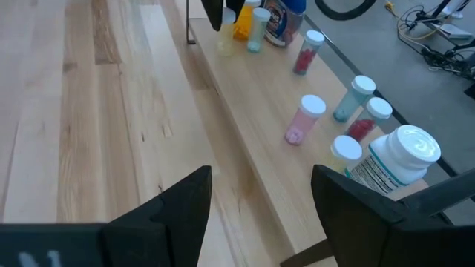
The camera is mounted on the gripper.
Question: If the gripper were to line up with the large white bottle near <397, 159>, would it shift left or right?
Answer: Right.

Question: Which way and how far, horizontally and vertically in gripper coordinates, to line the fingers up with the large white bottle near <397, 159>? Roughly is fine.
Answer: Right by 13 cm, down by 4 cm.

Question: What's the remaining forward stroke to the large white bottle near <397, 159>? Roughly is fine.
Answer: 9 cm.

